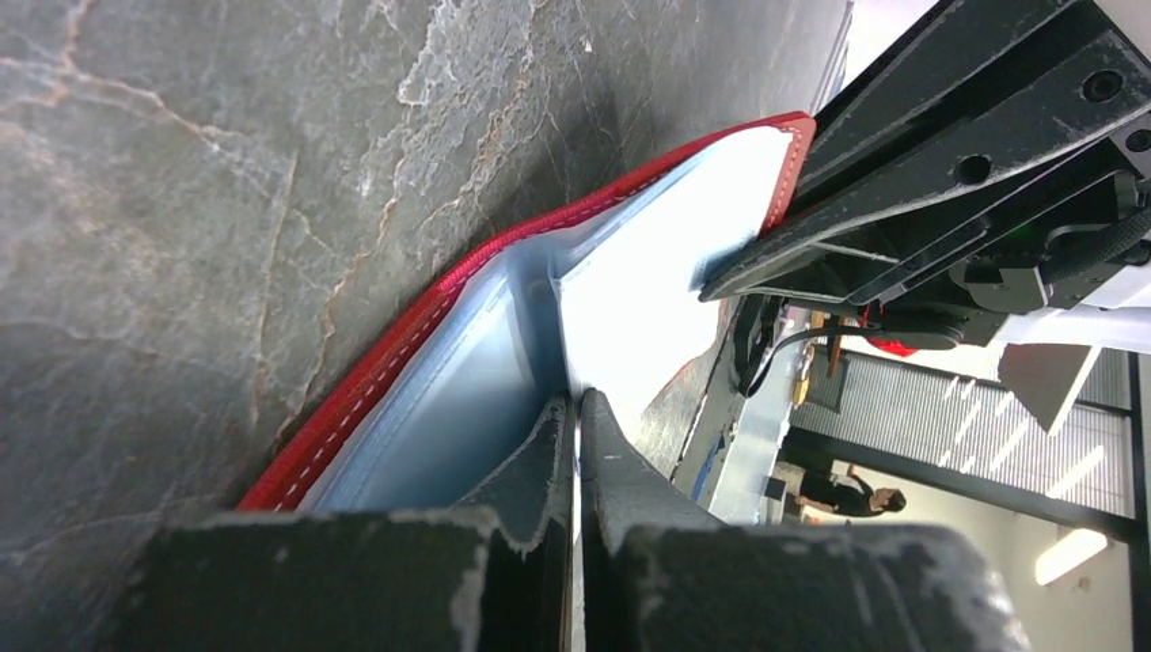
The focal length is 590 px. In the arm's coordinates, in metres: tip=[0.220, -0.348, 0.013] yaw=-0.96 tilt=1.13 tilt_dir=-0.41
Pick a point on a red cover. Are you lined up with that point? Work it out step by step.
Red cover: at (281, 488)
Spot straight below the gripper: (545, 392)
Gap right in the picture ≈ -0.076 m
Gap up in the picture ≈ 0.022 m (measured parallel to the ground, though from here the point appears below the landing spot)
Picture right, in the arm's axes = (cos(yaw), sin(yaw)) = (cos(-0.96), sin(-0.96)) = (0.574, -0.819)
Picture up, in the arm's axes = (-sin(yaw), cos(yaw)) = (0.819, 0.574)
Move = gap right * picture right + gap up * picture up = -0.076 * (0.574, -0.819) + 0.022 * (0.819, 0.574) = (-0.026, 0.075) m
Target = tip + move = (0.220, -0.348) + (-0.026, 0.075) = (0.194, -0.273) m
Length of the move = sqrt((-0.026)^2 + 0.075^2) = 0.079 m
Lined up (within 0.02 m)? 0.079 >= 0.02, so no
